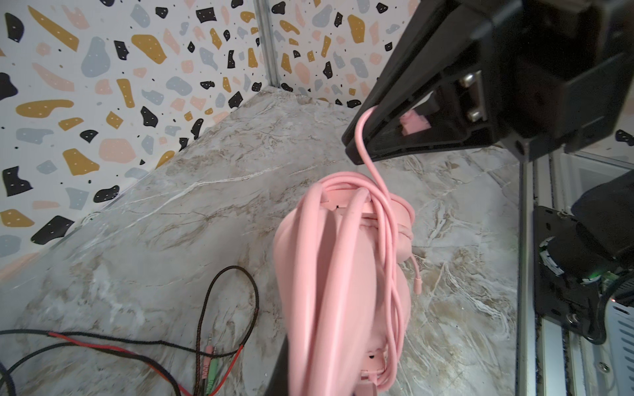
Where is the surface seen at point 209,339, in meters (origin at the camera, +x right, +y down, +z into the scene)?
(-0.140, 0.167, 0.302)

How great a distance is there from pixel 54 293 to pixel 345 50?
0.771m

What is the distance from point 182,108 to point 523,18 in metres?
0.635

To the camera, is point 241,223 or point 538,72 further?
point 241,223

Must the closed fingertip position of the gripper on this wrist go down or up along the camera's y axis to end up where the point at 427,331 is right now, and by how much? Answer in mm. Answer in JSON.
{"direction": "down", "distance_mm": 105}

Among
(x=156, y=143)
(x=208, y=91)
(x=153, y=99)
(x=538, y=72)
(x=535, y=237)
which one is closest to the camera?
(x=538, y=72)

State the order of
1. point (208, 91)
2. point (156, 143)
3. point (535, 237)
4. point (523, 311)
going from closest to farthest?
point (523, 311), point (535, 237), point (156, 143), point (208, 91)

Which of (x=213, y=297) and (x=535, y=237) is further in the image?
(x=535, y=237)

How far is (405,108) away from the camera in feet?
0.377

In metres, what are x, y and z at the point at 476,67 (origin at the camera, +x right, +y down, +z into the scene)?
(0.069, -0.056, 0.094)

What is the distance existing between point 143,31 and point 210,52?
0.150 metres

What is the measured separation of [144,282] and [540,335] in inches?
22.73

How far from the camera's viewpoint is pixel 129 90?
0.446m

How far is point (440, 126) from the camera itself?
13.8 cm

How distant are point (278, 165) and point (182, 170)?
0.219 m

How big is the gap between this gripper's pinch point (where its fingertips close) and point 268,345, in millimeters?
243

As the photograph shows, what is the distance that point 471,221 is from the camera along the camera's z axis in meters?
0.399

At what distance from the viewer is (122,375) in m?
0.283

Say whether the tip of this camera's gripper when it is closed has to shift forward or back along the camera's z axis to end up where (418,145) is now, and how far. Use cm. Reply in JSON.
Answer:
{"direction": "forward", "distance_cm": 4.3}

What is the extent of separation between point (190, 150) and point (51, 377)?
1.393ft

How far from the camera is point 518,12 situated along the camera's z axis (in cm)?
8.4

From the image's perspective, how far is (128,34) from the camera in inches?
16.34

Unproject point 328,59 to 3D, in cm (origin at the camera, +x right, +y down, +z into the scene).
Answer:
(4.5, -40.4, 64.4)

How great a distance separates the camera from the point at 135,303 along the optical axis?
33.5cm

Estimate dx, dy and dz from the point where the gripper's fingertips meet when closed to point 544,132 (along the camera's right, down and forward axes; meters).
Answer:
(0.107, -0.084, 0.007)

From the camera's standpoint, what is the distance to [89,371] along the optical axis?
0.287m

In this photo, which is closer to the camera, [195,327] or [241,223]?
[195,327]
